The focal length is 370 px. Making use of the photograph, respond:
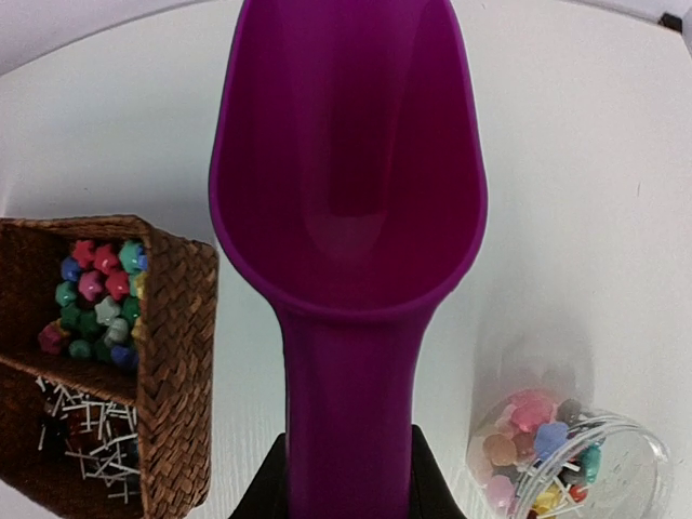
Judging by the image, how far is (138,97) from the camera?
25.9cm

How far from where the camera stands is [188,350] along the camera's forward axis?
0.192 meters

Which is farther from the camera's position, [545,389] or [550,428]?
[545,389]

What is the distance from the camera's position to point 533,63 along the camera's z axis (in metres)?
0.226

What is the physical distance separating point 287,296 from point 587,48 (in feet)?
1.063

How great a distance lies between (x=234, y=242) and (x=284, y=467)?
54 millimetres

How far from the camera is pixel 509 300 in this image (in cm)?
20.7

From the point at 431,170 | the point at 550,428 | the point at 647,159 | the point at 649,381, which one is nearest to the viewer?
the point at 431,170

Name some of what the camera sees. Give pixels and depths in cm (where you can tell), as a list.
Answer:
- magenta scoop [346,194]
- candies [535,427]: 16.0 cm

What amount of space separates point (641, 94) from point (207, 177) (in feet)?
1.147

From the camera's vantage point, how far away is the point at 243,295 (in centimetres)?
22.6

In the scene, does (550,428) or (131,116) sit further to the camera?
(131,116)

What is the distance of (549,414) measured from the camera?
0.164m

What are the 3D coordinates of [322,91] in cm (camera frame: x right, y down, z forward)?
(-0.5, -5.0, 10.3)

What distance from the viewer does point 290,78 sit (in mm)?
94

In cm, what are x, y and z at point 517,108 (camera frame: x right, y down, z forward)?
(12.4, -10.5, 22.3)

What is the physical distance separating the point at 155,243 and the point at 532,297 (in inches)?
8.35

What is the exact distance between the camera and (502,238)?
0.699 ft
